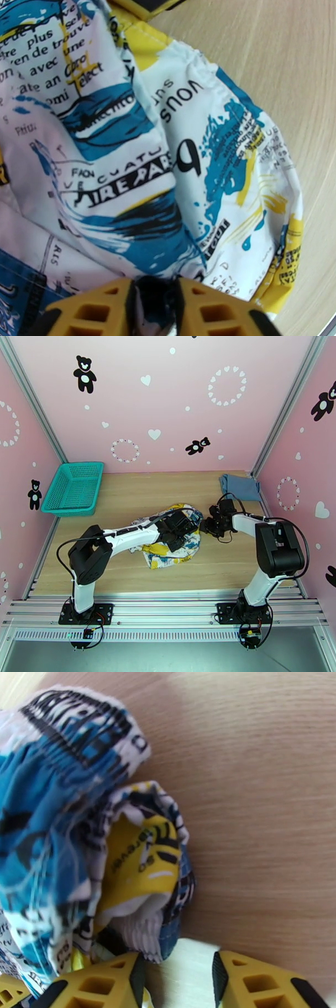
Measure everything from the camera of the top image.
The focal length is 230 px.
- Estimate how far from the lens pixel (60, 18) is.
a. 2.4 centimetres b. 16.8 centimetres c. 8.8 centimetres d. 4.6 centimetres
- c
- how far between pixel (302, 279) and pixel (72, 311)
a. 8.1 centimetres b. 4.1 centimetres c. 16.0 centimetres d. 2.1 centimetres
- c
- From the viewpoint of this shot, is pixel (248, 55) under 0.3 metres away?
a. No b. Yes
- b
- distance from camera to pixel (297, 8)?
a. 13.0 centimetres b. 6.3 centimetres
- a
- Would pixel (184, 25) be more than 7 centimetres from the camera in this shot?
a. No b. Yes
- b
